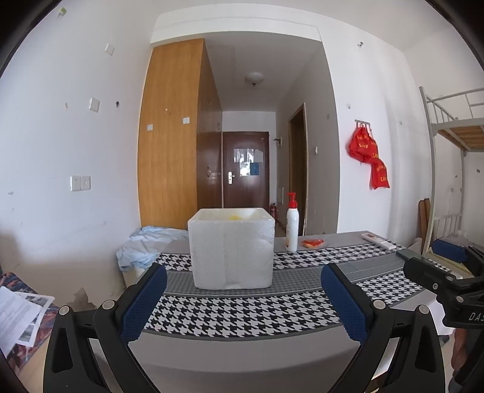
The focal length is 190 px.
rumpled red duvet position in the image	Not found.
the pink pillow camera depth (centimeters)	Not in view.
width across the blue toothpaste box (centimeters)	No blue toothpaste box in this image.
depth to the foam box (centimeters)	37.1
